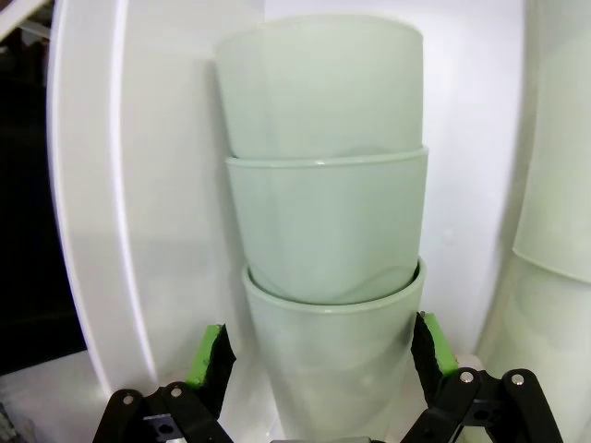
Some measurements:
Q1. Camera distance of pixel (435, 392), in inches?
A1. Looks like 3.6 in.

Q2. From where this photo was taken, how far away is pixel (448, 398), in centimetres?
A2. I'd estimate 7.8 cm.

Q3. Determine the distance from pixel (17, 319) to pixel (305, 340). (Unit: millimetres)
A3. About 361 mm.

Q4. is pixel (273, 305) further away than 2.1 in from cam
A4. Yes

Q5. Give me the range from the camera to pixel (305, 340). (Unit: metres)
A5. That's 0.115 m.

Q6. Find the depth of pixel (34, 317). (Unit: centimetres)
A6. Looks like 29.7 cm.

